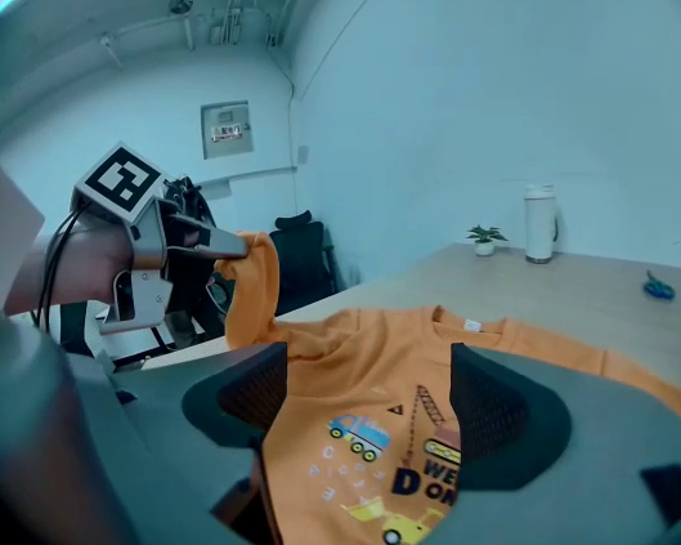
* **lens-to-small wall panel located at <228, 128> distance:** 1402 mm
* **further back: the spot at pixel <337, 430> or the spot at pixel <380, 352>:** The spot at pixel <380, 352>
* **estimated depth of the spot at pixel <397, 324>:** 290 mm
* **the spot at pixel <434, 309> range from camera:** 284 mm
